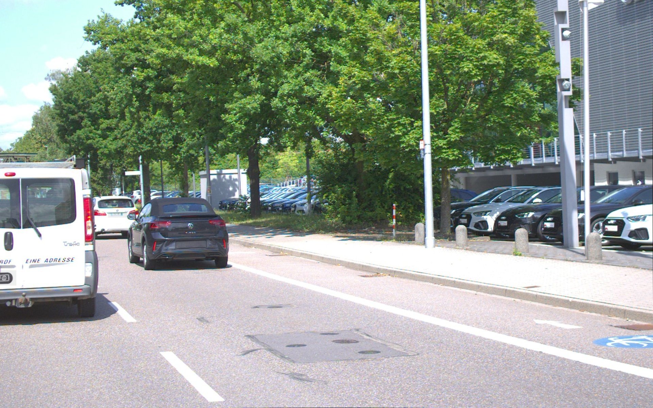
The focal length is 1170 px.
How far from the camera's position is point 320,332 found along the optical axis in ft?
43.1

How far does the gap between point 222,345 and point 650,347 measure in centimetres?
427

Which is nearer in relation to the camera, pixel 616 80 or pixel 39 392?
pixel 39 392

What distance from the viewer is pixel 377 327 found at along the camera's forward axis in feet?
44.1

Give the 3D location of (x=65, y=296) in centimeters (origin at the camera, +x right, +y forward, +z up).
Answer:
(-311, 1396, -115)

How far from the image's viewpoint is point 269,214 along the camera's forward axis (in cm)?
5075

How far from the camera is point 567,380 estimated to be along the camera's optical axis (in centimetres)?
933

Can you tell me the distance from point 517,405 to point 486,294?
909 centimetres

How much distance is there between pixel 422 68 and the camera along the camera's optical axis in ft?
89.8

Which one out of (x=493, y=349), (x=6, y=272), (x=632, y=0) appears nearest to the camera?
(x=493, y=349)

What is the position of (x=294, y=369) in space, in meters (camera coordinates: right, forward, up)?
(-0.26, 10.19, -1.48)

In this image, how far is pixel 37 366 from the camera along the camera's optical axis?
10.9 meters

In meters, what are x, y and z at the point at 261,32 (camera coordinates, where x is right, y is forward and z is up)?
(-1.82, 33.91, 4.85)

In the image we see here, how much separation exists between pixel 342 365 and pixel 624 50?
4899 centimetres

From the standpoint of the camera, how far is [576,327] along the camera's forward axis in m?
12.9

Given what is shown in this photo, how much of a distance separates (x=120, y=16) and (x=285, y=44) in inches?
734

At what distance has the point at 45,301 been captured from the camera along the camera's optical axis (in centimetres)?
1386

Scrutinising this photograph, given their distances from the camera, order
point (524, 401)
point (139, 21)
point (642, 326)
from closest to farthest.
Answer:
point (524, 401), point (642, 326), point (139, 21)

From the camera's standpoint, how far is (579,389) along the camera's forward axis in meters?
8.88

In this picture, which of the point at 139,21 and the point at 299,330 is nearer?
the point at 299,330

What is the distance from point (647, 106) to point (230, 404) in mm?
49108

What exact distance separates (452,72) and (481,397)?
20404 millimetres

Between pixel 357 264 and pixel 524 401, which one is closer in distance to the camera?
pixel 524 401
